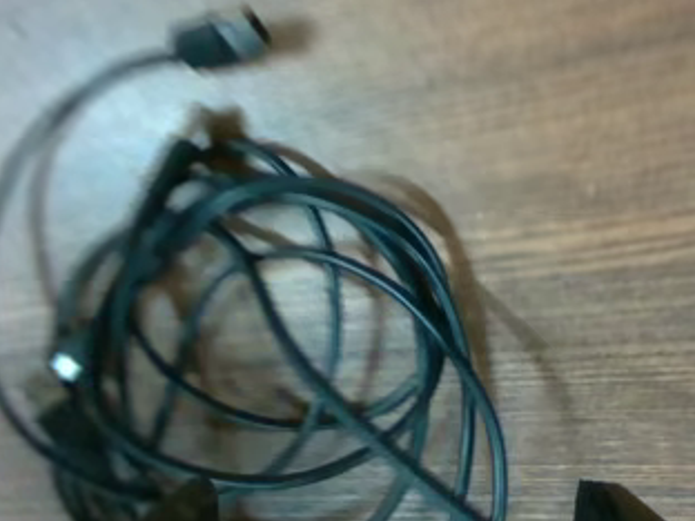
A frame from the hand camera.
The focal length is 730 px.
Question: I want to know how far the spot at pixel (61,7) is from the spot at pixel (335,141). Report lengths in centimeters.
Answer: 11.0 centimeters

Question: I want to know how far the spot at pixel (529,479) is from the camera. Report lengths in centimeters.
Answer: 18.9 centimeters

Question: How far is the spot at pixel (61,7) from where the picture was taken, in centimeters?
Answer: 24.4 centimeters

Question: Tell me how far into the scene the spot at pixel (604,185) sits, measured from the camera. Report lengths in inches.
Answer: 6.9 inches

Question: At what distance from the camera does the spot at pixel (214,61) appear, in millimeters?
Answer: 218 millimeters

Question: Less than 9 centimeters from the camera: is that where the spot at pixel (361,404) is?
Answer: No

